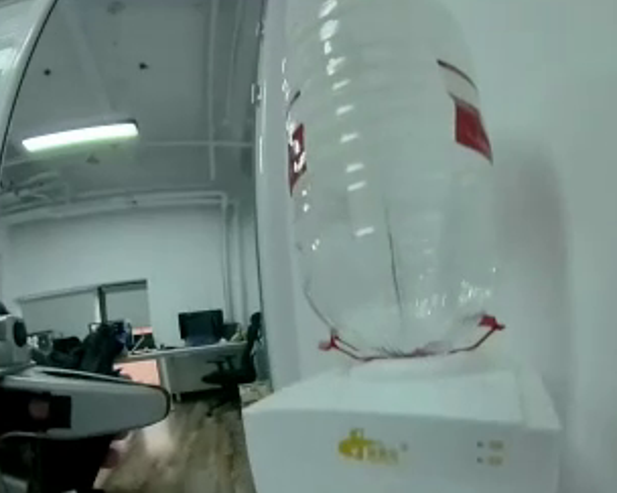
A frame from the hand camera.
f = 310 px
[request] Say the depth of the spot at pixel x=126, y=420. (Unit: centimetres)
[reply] 16.0 centimetres
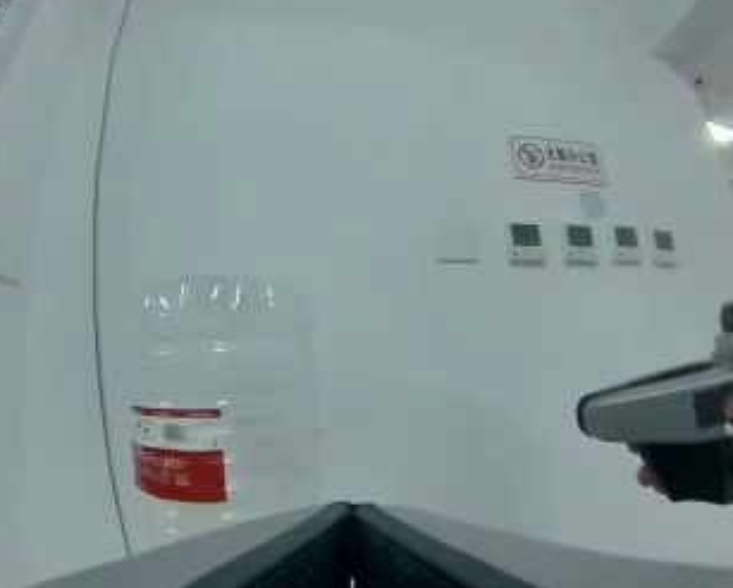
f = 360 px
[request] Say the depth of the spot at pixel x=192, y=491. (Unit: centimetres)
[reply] 31.6 centimetres
